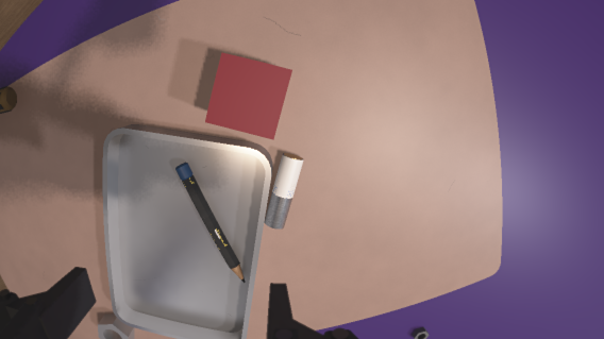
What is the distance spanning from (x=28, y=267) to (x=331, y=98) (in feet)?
1.07

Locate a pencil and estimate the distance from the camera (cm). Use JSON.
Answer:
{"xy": [208, 218], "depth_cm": 21.5}

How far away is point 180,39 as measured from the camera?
7.66 inches

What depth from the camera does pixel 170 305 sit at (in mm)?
243

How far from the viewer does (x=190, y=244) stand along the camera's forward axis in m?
0.23

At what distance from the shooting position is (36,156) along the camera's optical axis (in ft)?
0.68

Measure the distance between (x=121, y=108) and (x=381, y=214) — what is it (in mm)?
202

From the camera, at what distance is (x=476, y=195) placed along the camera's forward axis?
0.23m

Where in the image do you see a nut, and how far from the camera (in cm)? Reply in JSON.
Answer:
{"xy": [114, 337], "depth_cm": 24.7}

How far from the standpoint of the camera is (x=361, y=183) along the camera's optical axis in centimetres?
22.6

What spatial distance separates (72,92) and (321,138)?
0.19 metres

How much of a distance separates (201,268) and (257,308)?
0.06 metres

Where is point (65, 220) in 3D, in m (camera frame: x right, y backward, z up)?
(-0.200, -0.223, -0.044)

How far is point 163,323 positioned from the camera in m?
0.24

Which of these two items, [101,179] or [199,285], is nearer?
[101,179]

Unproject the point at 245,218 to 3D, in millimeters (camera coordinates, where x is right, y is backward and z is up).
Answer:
(-40, -225, -34)

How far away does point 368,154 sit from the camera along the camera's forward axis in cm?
22.1

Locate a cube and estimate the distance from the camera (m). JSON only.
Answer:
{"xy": [248, 96], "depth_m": 0.169}

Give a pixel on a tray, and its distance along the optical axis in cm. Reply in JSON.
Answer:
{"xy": [172, 236], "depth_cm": 22.7}

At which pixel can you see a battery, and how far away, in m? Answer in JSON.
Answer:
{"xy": [283, 190], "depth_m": 0.210}
